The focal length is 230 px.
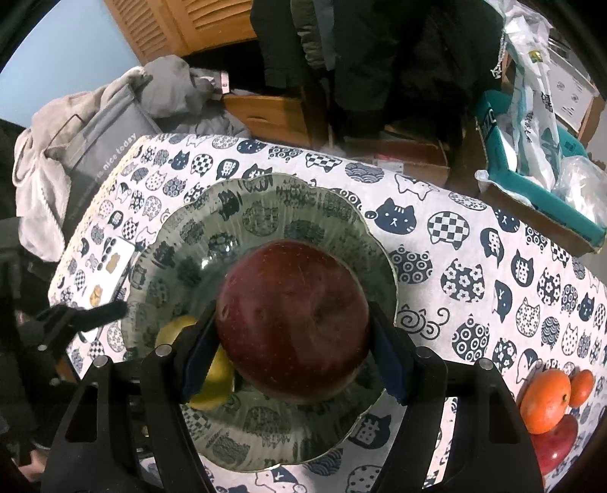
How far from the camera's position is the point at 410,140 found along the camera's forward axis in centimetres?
55.0

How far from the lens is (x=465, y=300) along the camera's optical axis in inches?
5.60

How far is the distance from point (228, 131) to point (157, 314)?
0.694m

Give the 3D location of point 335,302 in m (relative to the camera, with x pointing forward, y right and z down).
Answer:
(0.091, 0.017, 0.023)

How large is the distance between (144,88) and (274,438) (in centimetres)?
79.3

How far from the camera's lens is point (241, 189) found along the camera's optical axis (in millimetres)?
252

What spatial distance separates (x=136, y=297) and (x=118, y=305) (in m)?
0.040

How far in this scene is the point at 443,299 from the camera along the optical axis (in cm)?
15.1

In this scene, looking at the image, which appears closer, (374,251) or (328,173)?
(374,251)

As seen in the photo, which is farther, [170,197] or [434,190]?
[170,197]

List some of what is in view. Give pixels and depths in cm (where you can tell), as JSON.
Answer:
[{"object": "table", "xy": [436, 228], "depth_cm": 18.0}, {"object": "dark red apple", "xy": [292, 322], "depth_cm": 8.3}, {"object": "smoked-glass plate", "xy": [304, 212]}]

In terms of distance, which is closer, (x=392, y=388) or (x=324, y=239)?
(x=392, y=388)

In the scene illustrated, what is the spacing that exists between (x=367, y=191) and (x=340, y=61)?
0.268m

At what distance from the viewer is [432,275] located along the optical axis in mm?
164

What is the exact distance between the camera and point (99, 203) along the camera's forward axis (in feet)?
1.066

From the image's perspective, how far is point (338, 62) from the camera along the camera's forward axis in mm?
304

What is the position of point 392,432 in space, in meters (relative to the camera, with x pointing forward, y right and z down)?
(0.115, 0.070, 0.133)

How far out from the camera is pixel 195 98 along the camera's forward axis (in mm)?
551
